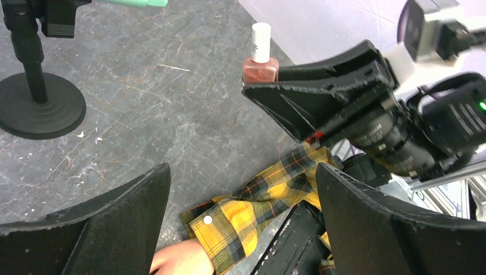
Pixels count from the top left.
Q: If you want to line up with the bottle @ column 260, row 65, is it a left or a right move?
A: Right
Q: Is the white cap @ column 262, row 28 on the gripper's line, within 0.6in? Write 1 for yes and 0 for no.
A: 0
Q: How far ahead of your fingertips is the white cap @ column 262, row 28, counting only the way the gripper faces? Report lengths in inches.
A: 4.8in
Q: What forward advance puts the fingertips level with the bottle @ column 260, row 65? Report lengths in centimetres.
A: 11.6cm
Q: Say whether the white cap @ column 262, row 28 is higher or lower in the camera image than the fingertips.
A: Higher
